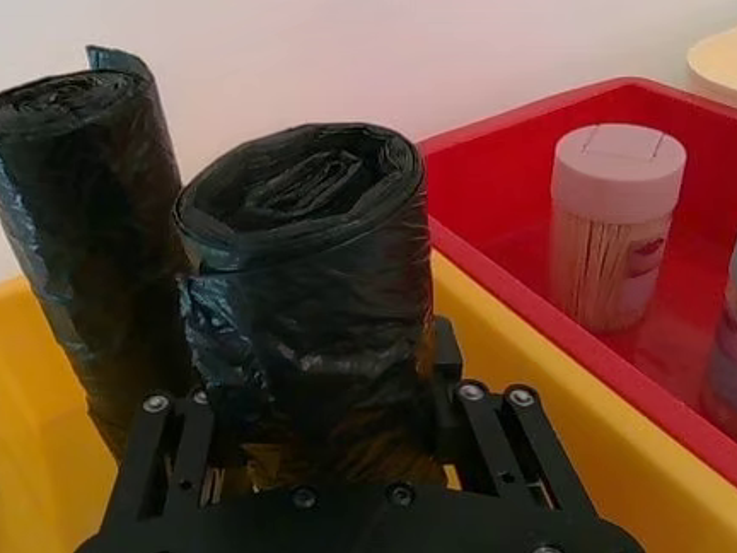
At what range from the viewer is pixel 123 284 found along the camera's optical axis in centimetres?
18.4

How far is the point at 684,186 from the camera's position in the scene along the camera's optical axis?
39.4 cm

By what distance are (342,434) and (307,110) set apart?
271 millimetres

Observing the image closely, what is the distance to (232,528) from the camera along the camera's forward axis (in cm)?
11.1

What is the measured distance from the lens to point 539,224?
422 mm

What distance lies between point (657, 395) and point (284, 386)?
12.3cm

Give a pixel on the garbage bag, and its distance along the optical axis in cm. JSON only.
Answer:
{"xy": [304, 263], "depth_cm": 12.4}

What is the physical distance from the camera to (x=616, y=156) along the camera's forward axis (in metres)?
0.30

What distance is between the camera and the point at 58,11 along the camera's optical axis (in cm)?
30.0

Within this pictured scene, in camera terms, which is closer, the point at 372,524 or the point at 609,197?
the point at 372,524

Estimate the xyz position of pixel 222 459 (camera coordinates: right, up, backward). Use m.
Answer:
(-0.032, -0.041, -0.147)

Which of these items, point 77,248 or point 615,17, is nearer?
point 77,248

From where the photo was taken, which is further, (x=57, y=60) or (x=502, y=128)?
(x=502, y=128)

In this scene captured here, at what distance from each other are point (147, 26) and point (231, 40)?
0.138 ft

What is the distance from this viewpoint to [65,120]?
15.9 cm

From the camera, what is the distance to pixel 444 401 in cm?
15.7

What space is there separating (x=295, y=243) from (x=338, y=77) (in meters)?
0.28

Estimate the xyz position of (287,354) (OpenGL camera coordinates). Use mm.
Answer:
(-17, -16, -135)
